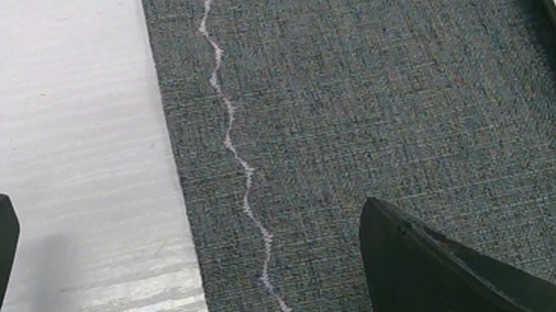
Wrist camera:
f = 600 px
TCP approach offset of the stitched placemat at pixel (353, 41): 7.5 cm.
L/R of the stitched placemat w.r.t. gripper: Right.
